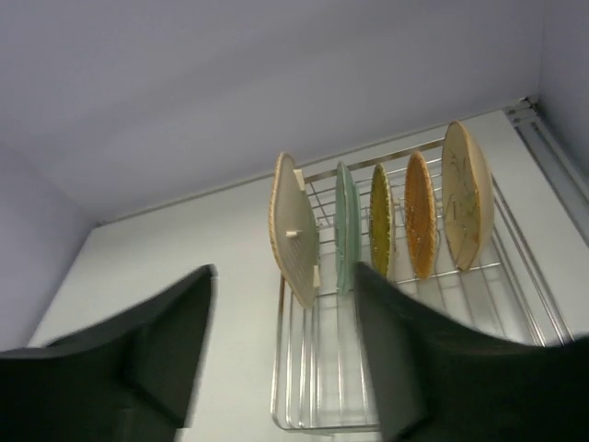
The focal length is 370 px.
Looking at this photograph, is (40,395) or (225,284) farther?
(225,284)

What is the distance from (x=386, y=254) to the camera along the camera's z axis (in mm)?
435

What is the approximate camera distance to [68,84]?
766 mm

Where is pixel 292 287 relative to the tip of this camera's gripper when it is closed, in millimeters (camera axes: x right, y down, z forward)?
(0, 58, 288)

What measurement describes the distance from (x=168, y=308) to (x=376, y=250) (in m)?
0.391

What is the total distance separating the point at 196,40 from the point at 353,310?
1.874 ft

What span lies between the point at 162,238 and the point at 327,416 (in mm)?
596

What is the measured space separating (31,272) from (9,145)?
0.316 metres

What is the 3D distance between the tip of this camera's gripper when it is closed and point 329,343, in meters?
0.420

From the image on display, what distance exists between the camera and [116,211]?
1072mm

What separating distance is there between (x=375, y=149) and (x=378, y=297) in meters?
0.746

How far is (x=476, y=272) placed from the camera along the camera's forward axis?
0.522 m

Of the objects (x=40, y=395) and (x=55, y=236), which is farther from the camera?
(x=55, y=236)

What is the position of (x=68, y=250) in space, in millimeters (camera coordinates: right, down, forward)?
(-615, 74, 973)

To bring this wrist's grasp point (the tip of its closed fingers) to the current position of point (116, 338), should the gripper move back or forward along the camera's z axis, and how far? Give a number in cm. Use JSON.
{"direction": "back", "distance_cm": 7.4}

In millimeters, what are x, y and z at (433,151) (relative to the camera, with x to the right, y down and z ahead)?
(275, -144, 724)

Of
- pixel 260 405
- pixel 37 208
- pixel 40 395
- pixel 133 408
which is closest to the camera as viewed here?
pixel 40 395

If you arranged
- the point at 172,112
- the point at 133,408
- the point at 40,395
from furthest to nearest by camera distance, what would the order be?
the point at 172,112, the point at 133,408, the point at 40,395

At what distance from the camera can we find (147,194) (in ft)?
3.318

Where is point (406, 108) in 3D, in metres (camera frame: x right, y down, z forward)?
(0.229, -0.240, 0.755)

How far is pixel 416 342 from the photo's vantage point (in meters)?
0.072

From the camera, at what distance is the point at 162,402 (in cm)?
8.7

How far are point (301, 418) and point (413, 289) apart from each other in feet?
0.787

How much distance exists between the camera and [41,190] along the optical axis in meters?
0.936

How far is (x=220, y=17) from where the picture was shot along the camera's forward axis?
0.654m

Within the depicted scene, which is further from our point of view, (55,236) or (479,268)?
(55,236)

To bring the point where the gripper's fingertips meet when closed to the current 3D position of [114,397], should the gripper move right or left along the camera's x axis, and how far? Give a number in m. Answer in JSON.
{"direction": "left", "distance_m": 0.028}
